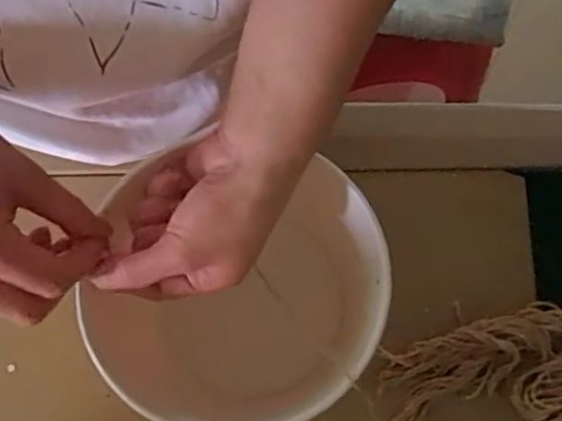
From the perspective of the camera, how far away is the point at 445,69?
0.92 metres

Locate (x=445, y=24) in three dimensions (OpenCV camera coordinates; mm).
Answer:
(204, -230, 811)

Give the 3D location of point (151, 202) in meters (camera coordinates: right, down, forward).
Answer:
(-0.071, -0.004, 0.364)

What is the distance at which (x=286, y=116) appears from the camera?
0.31 meters

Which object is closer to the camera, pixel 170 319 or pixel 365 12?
pixel 365 12

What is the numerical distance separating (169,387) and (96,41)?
227mm

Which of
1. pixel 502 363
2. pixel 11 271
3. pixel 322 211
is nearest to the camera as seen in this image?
pixel 11 271

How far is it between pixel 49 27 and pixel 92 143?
12.1cm

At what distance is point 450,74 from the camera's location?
932 millimetres

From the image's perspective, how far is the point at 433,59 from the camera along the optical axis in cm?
89.6

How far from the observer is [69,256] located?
12.82 inches

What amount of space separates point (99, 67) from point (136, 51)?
2.2cm

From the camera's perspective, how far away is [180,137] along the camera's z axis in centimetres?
46.1

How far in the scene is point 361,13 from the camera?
32.3cm

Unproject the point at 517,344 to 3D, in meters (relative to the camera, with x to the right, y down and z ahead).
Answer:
(0.153, 0.087, 0.426)

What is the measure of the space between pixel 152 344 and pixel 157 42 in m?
0.21

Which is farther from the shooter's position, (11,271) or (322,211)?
(322,211)

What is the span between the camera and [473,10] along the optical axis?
0.81 m

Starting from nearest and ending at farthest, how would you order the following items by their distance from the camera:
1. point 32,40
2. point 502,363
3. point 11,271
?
1. point 11,271
2. point 32,40
3. point 502,363

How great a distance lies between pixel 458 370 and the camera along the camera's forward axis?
0.45m

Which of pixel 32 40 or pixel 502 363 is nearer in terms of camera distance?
pixel 32 40

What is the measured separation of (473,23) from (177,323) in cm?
56.1

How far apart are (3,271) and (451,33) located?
2.182ft
